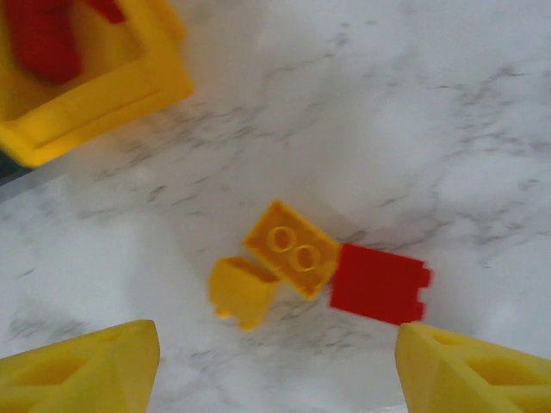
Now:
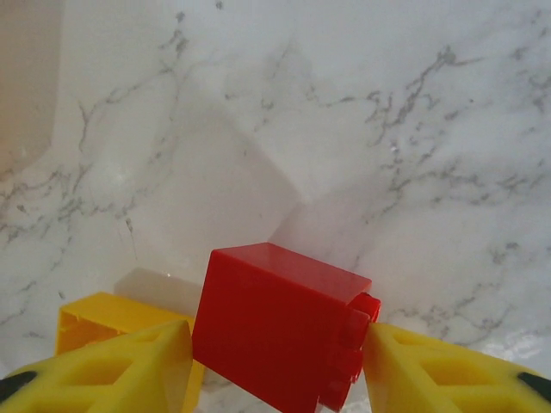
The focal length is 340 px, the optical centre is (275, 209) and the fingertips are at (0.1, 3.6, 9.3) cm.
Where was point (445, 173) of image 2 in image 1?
[497, 135]
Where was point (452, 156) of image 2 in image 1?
[502, 126]
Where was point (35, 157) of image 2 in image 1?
[225, 97]
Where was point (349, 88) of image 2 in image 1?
[446, 80]
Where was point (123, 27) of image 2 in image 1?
[304, 26]
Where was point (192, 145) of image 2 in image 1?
[338, 101]
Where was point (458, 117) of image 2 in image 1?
[510, 104]
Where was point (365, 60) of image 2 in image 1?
[457, 66]
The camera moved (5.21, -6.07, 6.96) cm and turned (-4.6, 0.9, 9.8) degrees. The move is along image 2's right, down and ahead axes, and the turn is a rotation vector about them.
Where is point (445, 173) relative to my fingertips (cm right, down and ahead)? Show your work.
In image 1: (497, 135)
Lens distortion: small
With the camera's turn undone = (497, 135) rotated by (4.6, -0.9, -9.8) degrees = (477, 70)
Disparity in y = 70 - 173 = -103 px
Pixels from centre = 70 - 209 = -139 px
Depth = (focal length × move down - pixels from centre × move ahead) / disparity = (340 × (-6.07) - (-139) × 6.96) / (-103) = (-2063.8 - (-967.44)) / (-103) = -1096.36 / (-103) = 10.6 cm
Right of the camera = (x - centre x) × depth / focal length = (445 - 275) × 10.6 / 340 = 5.3 cm
Down from the camera = (y - centre y) × depth / focal length = (173 - 209) × 10.6 / 340 = -1.1 cm
Offset = (right, down, depth) - fingertips = (5.3, -1.1, 10.6) - (0.1, 3.6, 9.3) = (5.2, -4.7, 1.3) cm
Between the fingers? no
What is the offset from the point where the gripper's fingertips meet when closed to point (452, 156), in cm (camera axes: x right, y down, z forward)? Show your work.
In image 1: (502, 126)
Lens distortion: small
With the camera's turn undone = (502, 126) rotated by (4.6, -0.9, -9.8) degrees = (481, 59)
Disparity in y = 59 - 156 = -97 px
Pixels from centre = 59 - 209 = -150 px
Depth = (focal length × move down - pixels from centre × move ahead) / disparity = (340 × (-6.07) - (-150) × 6.96) / (-97) = (-2063.8 - (-1044)) / (-97) = -1019.8 / (-97) = 10.5 cm
Right of the camera = (x - centre x) × depth / focal length = (452 - 275) × 10.5 / 340 = 5.5 cm
Down from the camera = (y - centre y) × depth / focal length = (156 - 209) × 10.5 / 340 = -1.6 cm
Offset = (right, down, depth) - fingertips = (5.5, -1.6, 10.5) - (0.1, 3.6, 9.3) = (5.4, -5.2, 1.2) cm
Between the fingers? no
